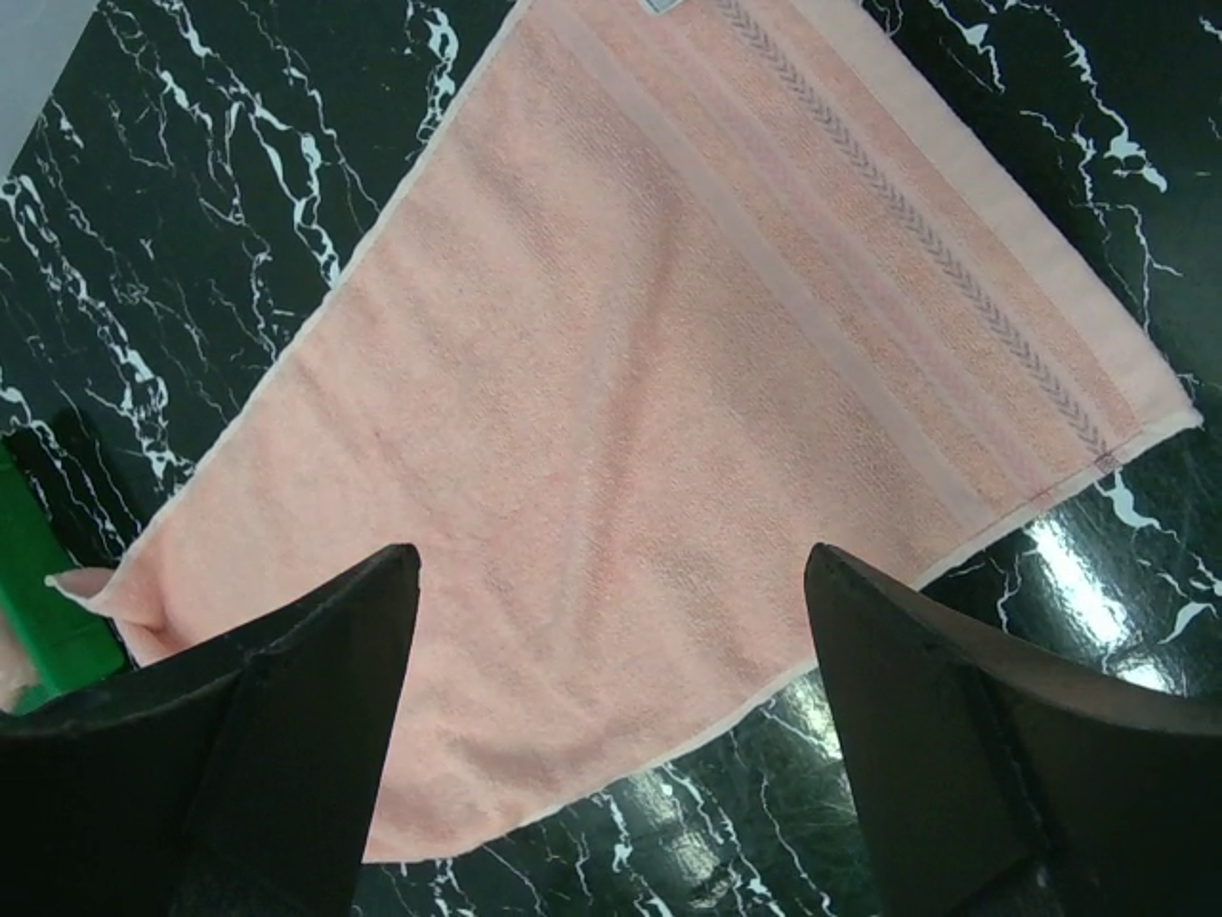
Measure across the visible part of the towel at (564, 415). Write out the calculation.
Physical size ≈ 33.0 cm
Endpoints: (384, 211), (793, 675)
Apparent size = sqrt((793 - 384)^2 + (675 - 211)^2) = 619 px
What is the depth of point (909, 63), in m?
0.298
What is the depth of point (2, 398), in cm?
60.3
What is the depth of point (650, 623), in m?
0.394
